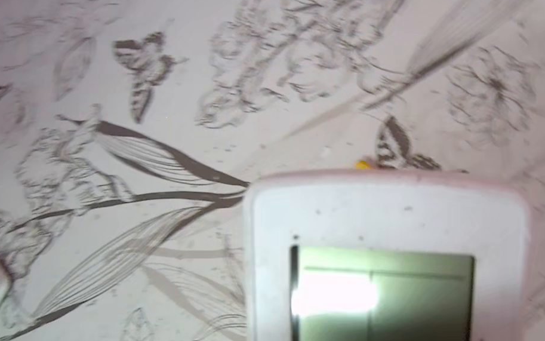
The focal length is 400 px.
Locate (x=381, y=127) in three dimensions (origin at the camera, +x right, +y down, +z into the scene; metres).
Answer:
(0.074, -0.027, 0.270)

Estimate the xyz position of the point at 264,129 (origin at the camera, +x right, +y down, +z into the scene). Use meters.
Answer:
(-0.002, -0.027, 0.322)

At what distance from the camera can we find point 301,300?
0.073m

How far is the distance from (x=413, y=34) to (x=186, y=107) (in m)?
0.193

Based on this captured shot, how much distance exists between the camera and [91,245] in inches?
14.90

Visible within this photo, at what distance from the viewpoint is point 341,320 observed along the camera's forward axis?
0.230 ft

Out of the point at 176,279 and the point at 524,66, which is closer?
the point at 524,66

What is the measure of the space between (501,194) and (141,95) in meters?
0.380

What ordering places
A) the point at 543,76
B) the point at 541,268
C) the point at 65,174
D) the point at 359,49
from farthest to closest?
the point at 65,174
the point at 359,49
the point at 543,76
the point at 541,268

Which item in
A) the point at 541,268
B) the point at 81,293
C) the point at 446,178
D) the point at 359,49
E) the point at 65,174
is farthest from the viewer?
the point at 65,174

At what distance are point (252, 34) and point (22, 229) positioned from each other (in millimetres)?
270

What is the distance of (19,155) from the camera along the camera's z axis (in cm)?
47.1

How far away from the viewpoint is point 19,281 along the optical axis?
41.1 cm

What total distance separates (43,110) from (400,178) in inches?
18.61

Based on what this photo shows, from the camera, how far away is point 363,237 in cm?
6.9

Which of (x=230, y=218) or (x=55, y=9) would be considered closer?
(x=230, y=218)

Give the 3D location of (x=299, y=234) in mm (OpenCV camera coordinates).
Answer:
(5, 11, 74)

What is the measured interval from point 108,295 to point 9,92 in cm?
27.0

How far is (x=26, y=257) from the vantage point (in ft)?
1.370

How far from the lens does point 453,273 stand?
63 millimetres

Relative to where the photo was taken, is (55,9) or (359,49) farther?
(55,9)

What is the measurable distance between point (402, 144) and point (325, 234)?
0.202m

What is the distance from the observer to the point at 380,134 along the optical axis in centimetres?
26.8
